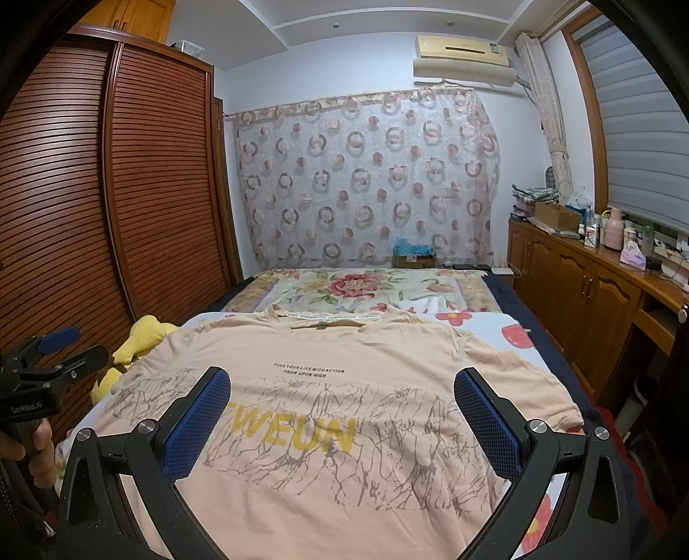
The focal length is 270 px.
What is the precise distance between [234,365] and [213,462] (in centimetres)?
17.8

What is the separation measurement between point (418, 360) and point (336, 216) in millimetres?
1972

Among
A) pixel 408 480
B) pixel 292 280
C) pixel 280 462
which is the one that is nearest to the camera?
pixel 408 480

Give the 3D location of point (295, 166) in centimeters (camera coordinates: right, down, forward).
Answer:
(-39.6, -108.2, 206.5)

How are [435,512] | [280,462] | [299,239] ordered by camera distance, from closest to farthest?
[435,512]
[280,462]
[299,239]

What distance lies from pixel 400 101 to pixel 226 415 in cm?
229.8

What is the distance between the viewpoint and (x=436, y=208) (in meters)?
1.992

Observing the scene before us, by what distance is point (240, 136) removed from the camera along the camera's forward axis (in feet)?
6.611

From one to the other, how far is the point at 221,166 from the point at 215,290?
765 mm

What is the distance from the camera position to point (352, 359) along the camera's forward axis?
0.380m

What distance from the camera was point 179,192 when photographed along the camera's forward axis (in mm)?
1037

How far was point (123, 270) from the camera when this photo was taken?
0.752 metres

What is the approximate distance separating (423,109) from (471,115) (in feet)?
1.318

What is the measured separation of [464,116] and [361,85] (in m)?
0.883

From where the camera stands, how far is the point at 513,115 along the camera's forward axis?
4.999 feet

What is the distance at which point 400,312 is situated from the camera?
18.58 inches

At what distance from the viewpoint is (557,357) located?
0.637 metres

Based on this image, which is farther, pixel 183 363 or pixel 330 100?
pixel 330 100

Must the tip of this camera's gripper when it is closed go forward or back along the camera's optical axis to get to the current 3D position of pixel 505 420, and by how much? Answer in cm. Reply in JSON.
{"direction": "back", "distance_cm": 6.2}

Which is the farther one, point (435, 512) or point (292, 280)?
point (292, 280)

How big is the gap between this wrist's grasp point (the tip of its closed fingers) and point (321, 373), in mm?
239

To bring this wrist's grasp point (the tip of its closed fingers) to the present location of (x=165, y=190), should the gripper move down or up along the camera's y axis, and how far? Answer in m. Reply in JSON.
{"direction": "up", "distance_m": 0.503}

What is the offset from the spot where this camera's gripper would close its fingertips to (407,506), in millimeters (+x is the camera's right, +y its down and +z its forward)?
(54, 140, 37)

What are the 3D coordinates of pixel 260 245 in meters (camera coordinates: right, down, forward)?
(-0.764, -0.458, 2.404)

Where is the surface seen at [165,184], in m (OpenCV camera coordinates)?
(-0.790, -0.492, 0.931)

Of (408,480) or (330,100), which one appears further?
(330,100)

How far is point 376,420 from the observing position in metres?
0.268
